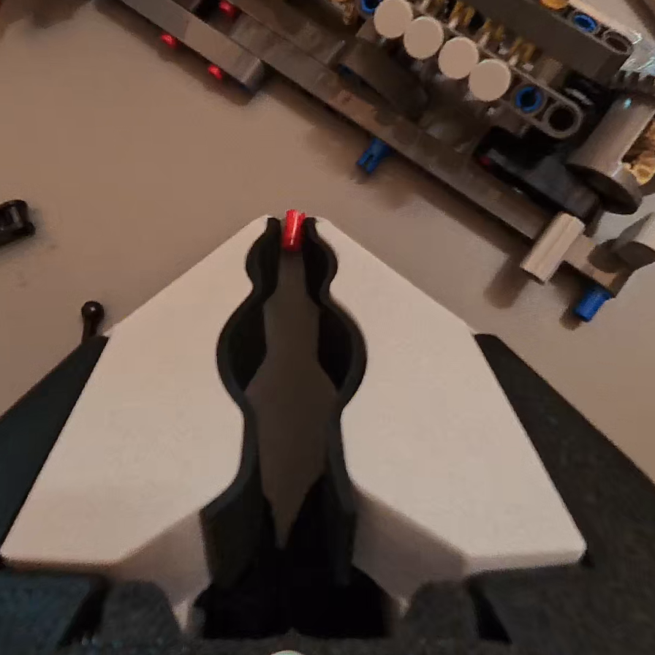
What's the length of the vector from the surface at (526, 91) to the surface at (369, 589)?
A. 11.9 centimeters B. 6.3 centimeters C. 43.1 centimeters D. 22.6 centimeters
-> A
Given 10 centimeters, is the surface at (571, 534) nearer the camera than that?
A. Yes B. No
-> A
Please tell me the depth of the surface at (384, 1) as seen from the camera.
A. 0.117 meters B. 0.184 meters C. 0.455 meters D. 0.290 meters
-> A
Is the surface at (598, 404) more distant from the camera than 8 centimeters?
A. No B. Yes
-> B
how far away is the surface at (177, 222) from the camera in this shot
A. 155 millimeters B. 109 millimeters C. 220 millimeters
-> A
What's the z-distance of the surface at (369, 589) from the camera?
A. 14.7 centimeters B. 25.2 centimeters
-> A
